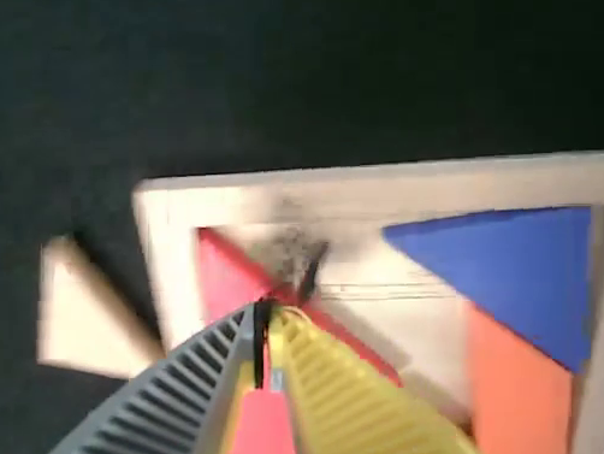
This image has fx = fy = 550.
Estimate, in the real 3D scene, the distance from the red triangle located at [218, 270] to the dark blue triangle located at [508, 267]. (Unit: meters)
The segment joining the red triangle located at [218, 270] and the dark blue triangle located at [508, 267] has a length of 0.068 m.
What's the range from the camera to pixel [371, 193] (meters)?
From the viewpoint of this photo, pixel [371, 193] is 0.121 m away.
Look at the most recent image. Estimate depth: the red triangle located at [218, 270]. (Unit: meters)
The depth of the red triangle located at [218, 270] is 0.130 m.
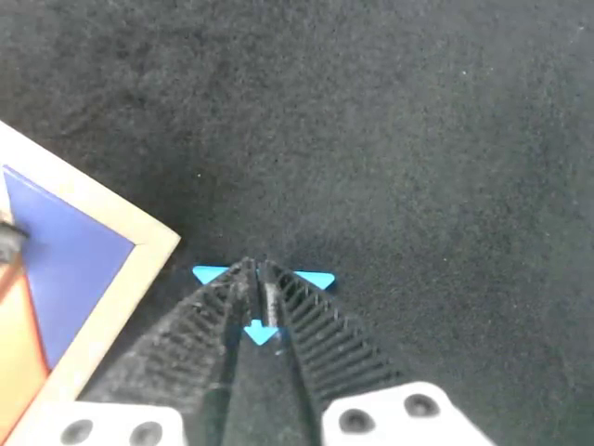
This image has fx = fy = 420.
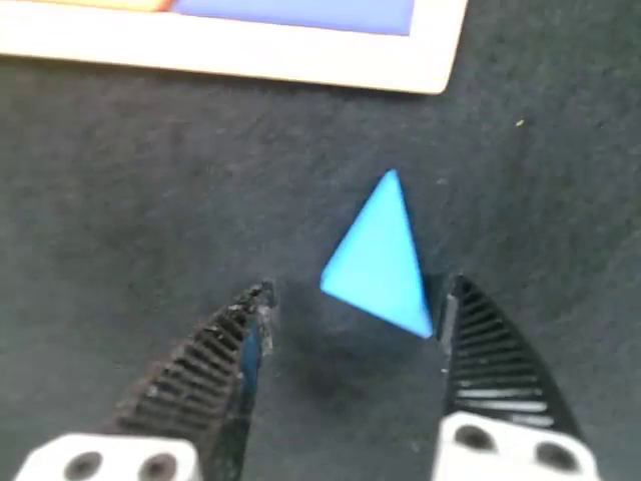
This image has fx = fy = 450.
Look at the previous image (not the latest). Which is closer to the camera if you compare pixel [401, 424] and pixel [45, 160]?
Out of pixel [401, 424] and pixel [45, 160], closest to the camera is pixel [401, 424].
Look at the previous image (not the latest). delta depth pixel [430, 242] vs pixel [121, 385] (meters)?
The depth of pixel [430, 242] exceeds that of pixel [121, 385] by 0.070 m.
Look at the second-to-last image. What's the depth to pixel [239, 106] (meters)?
The photo places pixel [239, 106] at a depth of 0.148 m.
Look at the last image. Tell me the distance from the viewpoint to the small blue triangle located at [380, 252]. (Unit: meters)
The range from the camera to the small blue triangle located at [380, 252] is 0.118 m.
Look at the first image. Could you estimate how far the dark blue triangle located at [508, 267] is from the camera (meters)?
Judging by eye, the dark blue triangle located at [508, 267] is 0.128 m from the camera.
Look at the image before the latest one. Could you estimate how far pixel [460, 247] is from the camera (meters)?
The camera sees pixel [460, 247] at a depth of 0.155 m.
